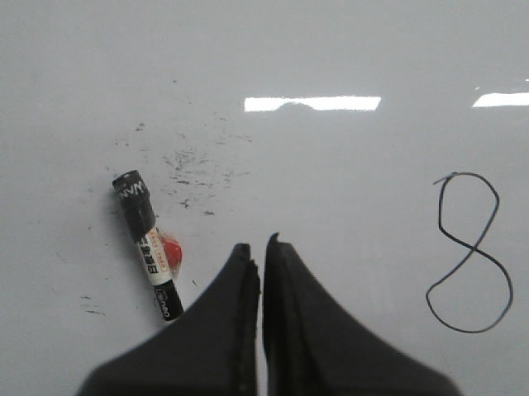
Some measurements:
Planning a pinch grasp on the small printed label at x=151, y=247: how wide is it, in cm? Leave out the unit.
1.5
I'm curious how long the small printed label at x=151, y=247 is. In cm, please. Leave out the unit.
3.6
